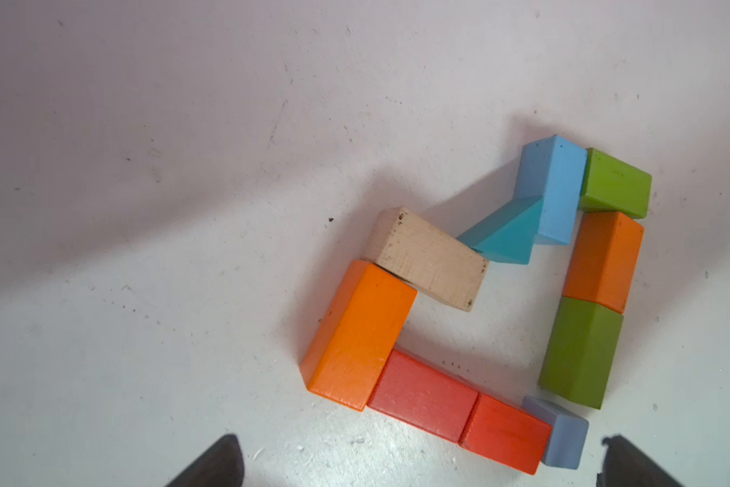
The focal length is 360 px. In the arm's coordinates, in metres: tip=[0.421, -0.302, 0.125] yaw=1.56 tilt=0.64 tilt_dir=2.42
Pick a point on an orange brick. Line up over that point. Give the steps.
Orange brick: at (604, 261)
Spot straight below the gripper: (343, 370)
Error right in the picture ≈ 0.173 m
Error up in the picture ≈ 0.044 m
Picture right, in the arm's axes = (cos(yaw), sin(yaw)) = (cos(1.56), sin(1.56)) = (0.011, 1.000)
Picture up, in the arm's axes = (-sin(yaw), cos(yaw)) = (-1.000, 0.011)
Move = error right * picture right + error up * picture up = 0.173 * (0.011, 1.000) + 0.044 * (-1.000, 0.011) = (-0.042, 0.173) m
Goal = tip + move = (0.421, -0.302) + (-0.042, 0.173) = (0.379, -0.129) m
Distance to move = sqrt((-0.042)^2 + 0.173^2) = 0.178 m
Lined up before moving (within 0.02 m)? 0.178 >= 0.02, so no
